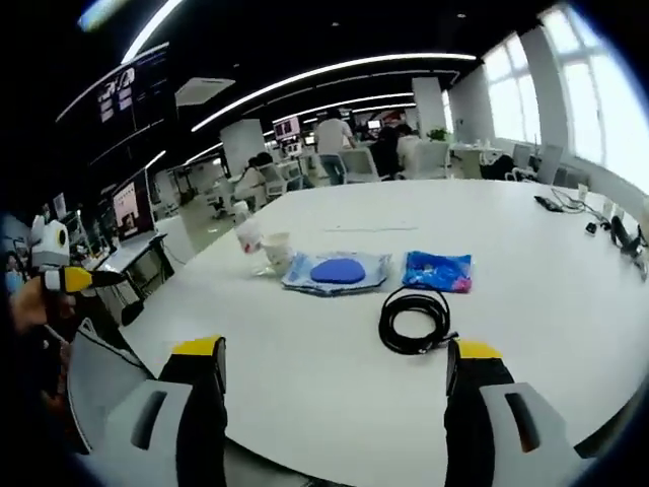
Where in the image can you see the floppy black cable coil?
(416, 320)

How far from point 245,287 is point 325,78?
536.4 cm

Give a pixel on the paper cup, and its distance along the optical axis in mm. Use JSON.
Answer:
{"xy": [276, 251], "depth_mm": 435}

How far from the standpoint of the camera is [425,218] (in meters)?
0.603

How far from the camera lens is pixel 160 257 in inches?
26.83

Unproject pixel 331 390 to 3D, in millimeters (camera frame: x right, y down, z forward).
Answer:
(-4, 177, 222)

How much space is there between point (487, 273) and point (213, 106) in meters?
5.404

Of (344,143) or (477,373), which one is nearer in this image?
(477,373)

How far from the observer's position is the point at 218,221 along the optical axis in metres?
4.125

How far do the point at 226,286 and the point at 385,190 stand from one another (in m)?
0.778

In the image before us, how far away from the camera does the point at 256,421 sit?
0.184m

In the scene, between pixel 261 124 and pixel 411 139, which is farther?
pixel 261 124

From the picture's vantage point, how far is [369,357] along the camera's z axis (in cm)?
25.6

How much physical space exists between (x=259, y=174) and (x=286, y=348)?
3542 mm

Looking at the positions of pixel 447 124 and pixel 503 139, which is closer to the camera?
pixel 503 139

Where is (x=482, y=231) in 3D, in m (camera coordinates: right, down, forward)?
(0.394, -0.041, 0.474)

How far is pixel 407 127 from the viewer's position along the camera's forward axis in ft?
6.844

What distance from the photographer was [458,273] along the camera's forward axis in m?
0.340

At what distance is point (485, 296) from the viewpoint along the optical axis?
0.967 feet
